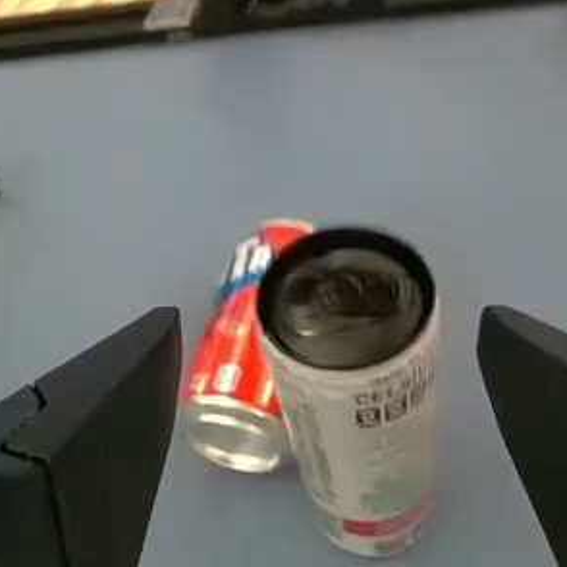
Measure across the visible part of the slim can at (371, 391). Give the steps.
Real size ≈ 4.6 cm
Endpoints: (276, 391), (432, 391)
Apparent size = 432 - 276 = 156 px
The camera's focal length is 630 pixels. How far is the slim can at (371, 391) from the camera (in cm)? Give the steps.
Depth = focal length * real size / apparent size = 630 * 4.6 / 156 = 18.6 cm
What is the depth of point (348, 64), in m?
0.559
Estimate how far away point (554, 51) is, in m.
0.527
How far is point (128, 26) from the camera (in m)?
0.653
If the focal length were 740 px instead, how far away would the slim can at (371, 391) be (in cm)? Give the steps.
Depth = focal length * real size / apparent size = 740 * 4.6 / 156 = 21.8 cm
